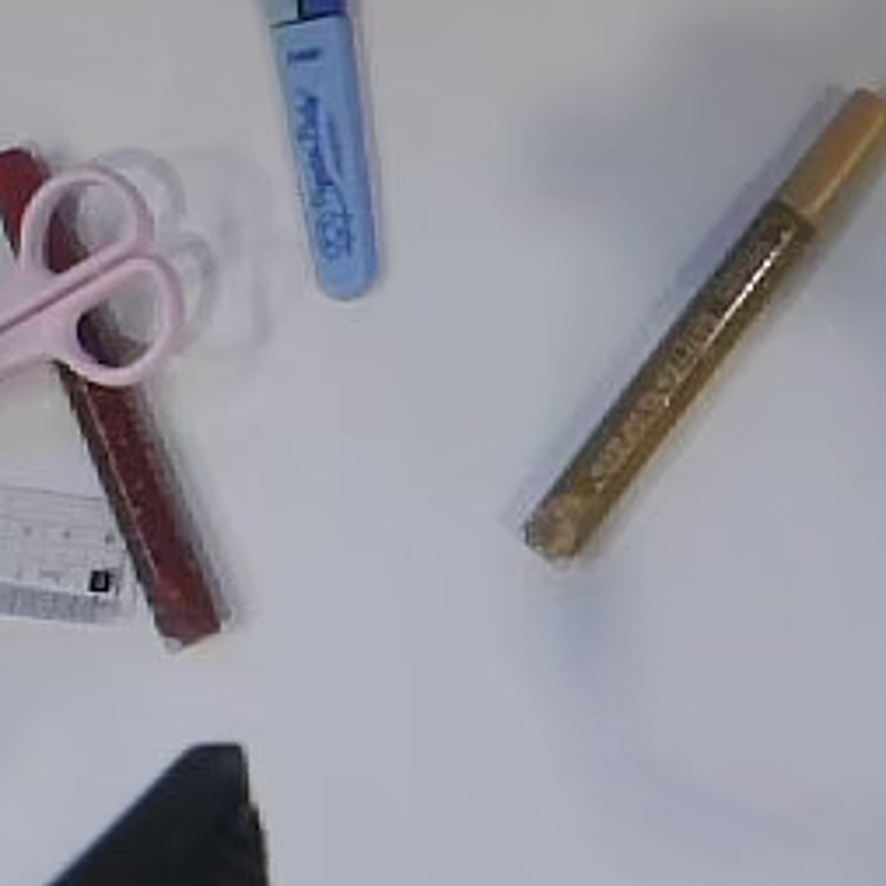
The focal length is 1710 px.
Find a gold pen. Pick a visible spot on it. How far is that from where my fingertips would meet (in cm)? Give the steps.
Where the fingertips would meet: pixel (594, 789), depth ≈ 12.1 cm
Gold pen: pixel (737, 292), depth ≈ 39.2 cm
Ahead = object depth - fingertip depth = 39.2 - 12.1 = 27.1 cm
Right of the fingertips ≈ 3.0 cm
Down from the fingertips ≈ -5.7 cm
Total distance = sqrt(ahead^2 + right^2 + down^2) = sqrt(27.1^2 + 3.0^2 + (-5.7)^2) = 27.9 cm
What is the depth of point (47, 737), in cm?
42.4
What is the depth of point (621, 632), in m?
0.401
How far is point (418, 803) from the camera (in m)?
0.407
